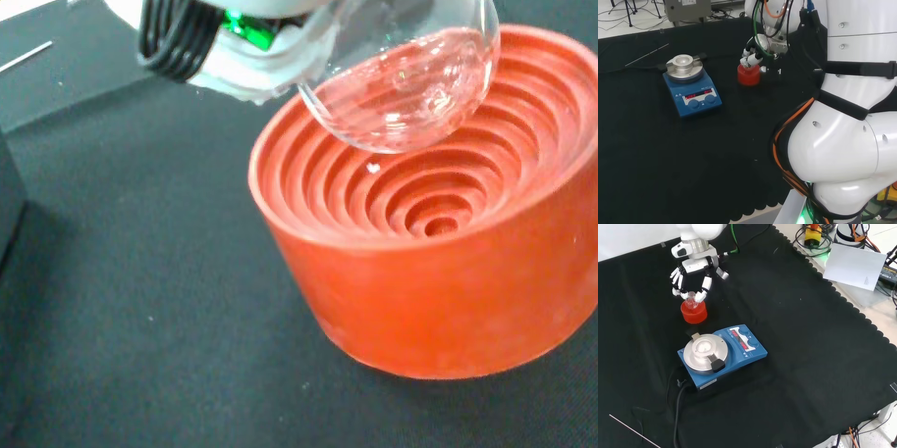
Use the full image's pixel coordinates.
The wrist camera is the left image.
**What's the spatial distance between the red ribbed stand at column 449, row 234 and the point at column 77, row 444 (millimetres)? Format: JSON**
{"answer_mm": 132}

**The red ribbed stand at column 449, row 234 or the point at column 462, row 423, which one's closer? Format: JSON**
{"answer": "red ribbed stand at column 449, row 234"}

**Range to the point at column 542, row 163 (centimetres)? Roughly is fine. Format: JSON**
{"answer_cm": 15}

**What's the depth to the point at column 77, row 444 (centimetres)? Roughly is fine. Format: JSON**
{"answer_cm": 18}

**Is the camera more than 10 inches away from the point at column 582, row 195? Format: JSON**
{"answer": false}

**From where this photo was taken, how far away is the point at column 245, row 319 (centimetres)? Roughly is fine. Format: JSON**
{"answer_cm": 20}

